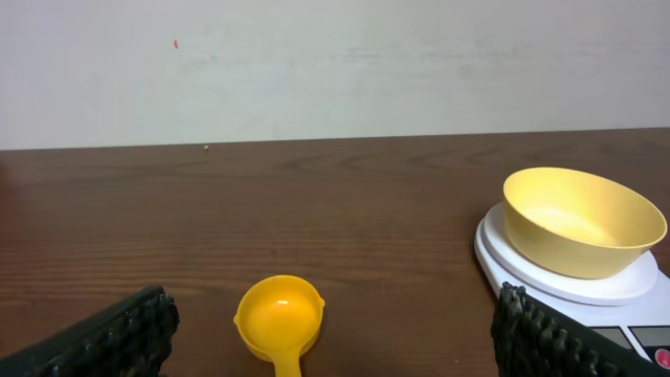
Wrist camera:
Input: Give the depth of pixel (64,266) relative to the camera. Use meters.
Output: 0.341 meters
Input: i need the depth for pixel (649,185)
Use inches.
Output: 18.3 inches
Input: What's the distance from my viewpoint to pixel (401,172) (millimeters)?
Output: 502 millimeters
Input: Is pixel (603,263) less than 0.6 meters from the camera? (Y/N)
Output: Y
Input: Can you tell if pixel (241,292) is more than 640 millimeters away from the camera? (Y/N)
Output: N
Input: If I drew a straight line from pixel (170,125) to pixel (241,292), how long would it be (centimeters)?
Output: 38.4 centimeters
